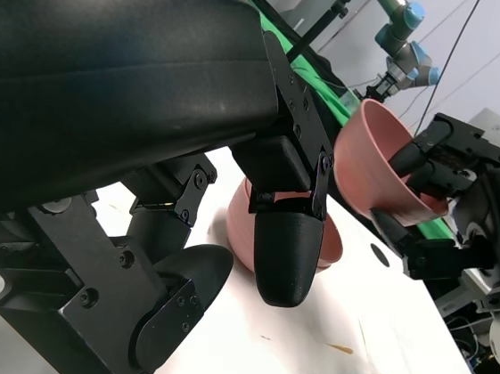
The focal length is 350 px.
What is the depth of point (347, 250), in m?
0.599
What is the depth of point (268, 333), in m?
0.301
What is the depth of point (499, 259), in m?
0.247
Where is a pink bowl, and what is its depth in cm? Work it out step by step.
Location: (365, 150)
Edge pixels: (351, 118), (408, 224)
Span in pixels = √((408 - 351)² + (224 - 118)²) = 120 px
Physical span ≈ 9.8 cm
Depth = focal length · physical span / span in pixels = 350 · 9.8 / 120 = 28.6 cm
